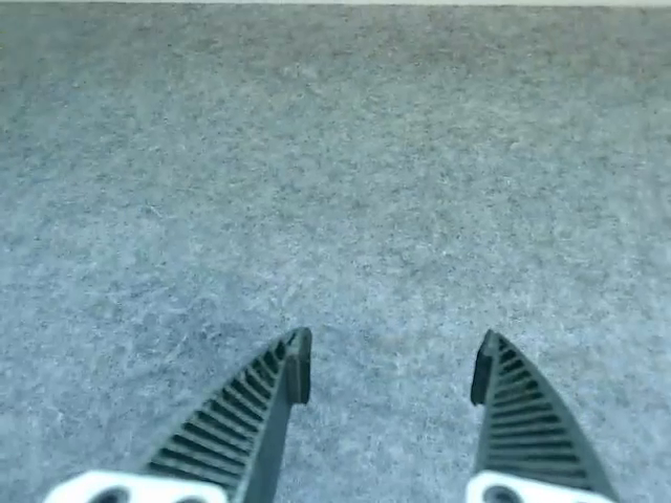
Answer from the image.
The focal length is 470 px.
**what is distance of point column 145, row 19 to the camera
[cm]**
Estimated at 41.6 centimeters.

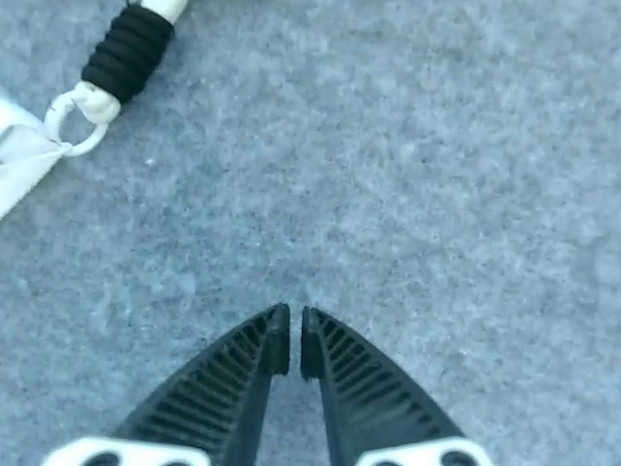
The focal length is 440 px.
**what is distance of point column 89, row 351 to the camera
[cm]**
Estimated at 14.4 centimeters.

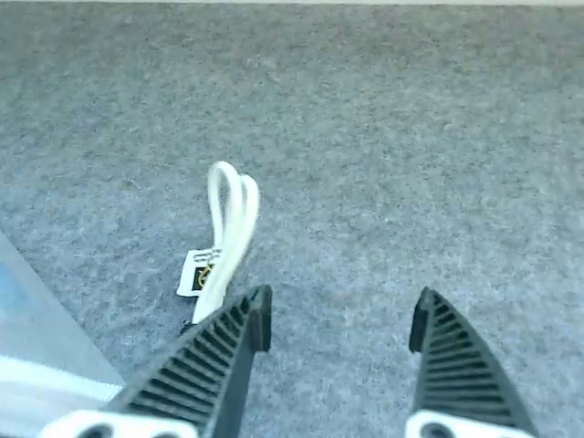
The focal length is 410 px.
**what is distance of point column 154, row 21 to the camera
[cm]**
Estimated at 40.4 centimeters.

